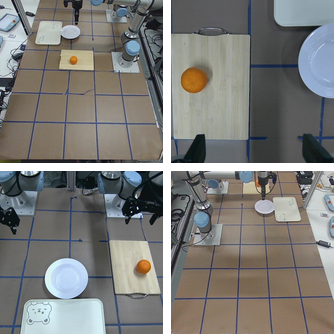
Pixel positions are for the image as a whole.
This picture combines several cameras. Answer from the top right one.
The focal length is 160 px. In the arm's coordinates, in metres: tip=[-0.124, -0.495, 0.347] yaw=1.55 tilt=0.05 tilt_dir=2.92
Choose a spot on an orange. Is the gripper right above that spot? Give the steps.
Orange: at (193, 79)
Where the gripper would land: (244, 92)
Gap right in the picture: about -0.135 m
Gap up in the picture: about 0.046 m
Picture right, in the arm's axes = (cos(yaw), sin(yaw)) = (cos(1.55), sin(1.55)) = (0.021, 1.000)
Picture up, in the arm's axes = (-sin(yaw), cos(yaw)) = (-1.000, 0.021)
Move = gap right * picture right + gap up * picture up = -0.135 * (0.021, 1.000) + 0.046 * (-1.000, 0.021) = (-0.049, -0.134) m
New position = tip + move = (-0.124, -0.495) + (-0.049, -0.134) = (-0.173, -0.629) m
Distance to move = sqrt((-0.049)^2 + (-0.134)^2) = 0.143 m
Lined up (within 0.02 m)? 0.143 >= 0.02, so no
